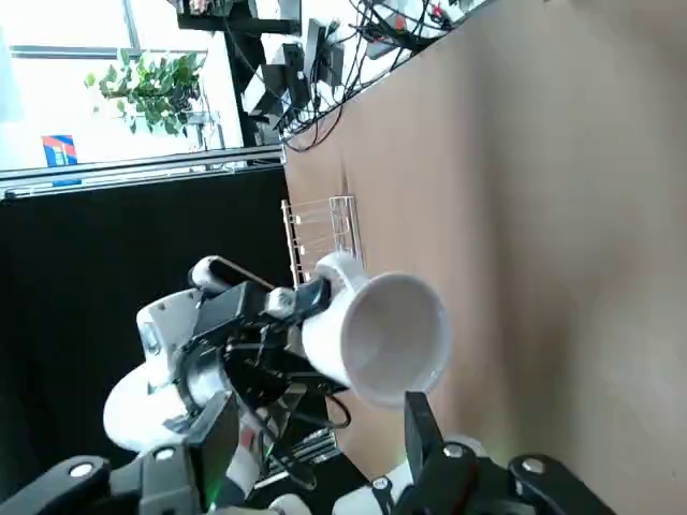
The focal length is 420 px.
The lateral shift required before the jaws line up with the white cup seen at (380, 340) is 3.3 cm to the right.
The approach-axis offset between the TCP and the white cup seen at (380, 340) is 13.9 cm.
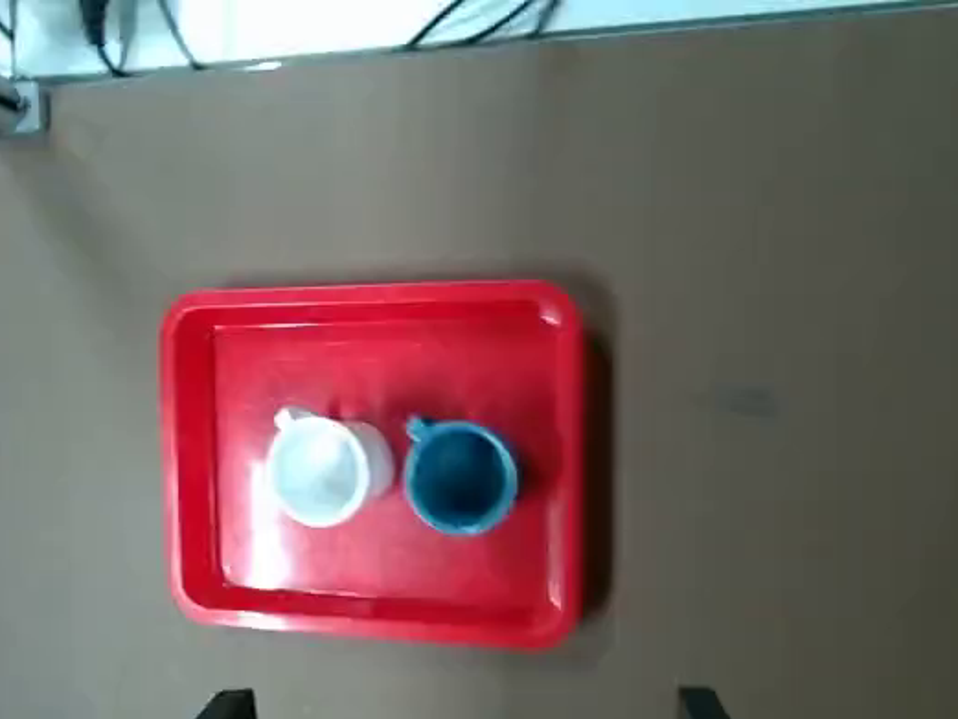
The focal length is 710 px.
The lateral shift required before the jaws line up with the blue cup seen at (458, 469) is 3.3 cm to the left.
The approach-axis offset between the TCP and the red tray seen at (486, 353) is 39.1 cm.
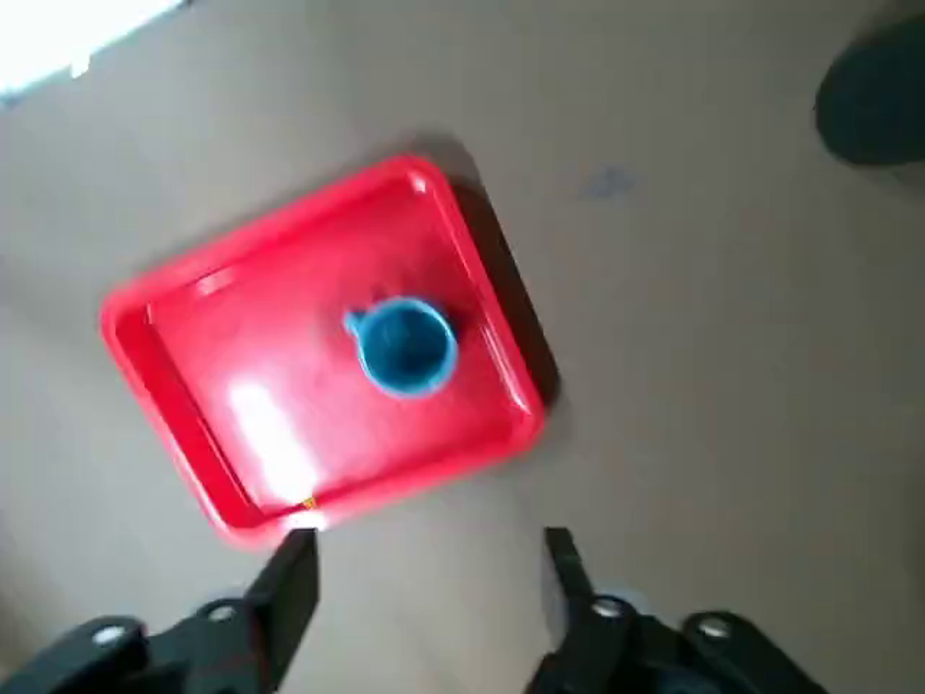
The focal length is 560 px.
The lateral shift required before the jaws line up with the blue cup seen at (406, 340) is 4.3 cm to the left.
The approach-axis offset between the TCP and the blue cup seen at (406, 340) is 33.8 cm.
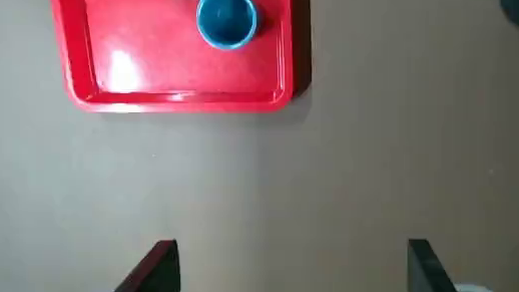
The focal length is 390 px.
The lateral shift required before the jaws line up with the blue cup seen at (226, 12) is 11.8 cm to the left.
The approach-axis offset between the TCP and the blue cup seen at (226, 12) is 39.7 cm.
